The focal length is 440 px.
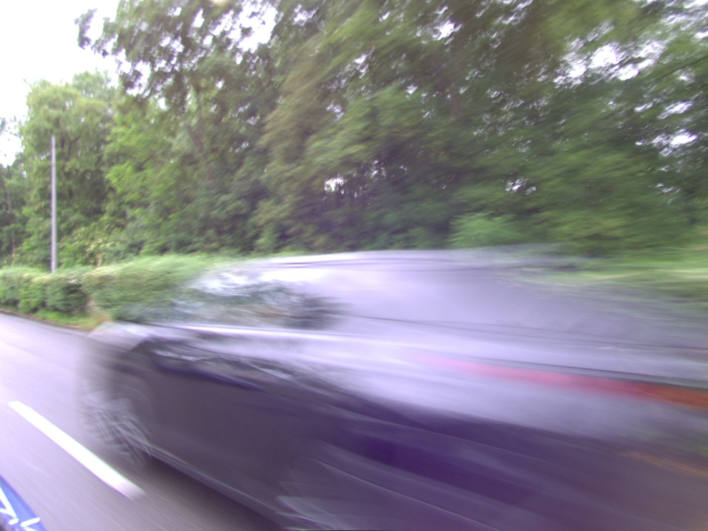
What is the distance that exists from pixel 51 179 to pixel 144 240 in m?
15.8

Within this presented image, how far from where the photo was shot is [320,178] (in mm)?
15534

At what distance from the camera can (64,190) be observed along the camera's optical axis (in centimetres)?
3238

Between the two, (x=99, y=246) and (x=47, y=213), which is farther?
(x=47, y=213)

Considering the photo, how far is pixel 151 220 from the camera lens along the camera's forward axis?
857 inches

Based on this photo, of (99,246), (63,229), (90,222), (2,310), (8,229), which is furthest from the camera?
(8,229)

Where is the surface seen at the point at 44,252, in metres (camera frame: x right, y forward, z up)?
(-23.84, 33.41, 0.97)

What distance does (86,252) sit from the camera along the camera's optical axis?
29.2m

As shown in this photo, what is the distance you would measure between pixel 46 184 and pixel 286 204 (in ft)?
78.6

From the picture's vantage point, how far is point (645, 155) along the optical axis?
1446 cm

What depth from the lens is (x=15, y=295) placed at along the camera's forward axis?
57.1 feet

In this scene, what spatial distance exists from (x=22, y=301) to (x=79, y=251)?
1497 cm

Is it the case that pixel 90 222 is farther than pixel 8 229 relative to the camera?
No

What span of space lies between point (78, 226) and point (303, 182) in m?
25.1

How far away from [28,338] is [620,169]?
1583 cm

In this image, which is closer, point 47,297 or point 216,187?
point 47,297

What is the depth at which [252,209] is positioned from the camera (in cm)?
2098

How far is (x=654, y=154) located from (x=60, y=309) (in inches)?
774

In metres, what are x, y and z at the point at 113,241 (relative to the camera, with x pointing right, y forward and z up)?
(-14.13, 25.63, 1.36)

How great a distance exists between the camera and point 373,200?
17.8 metres

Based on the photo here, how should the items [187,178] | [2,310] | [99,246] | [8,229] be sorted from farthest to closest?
1. [8,229]
2. [99,246]
3. [187,178]
4. [2,310]

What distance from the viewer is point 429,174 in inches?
578

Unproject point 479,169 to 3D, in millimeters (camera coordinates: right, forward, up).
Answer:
(4743, 16851, 3553)
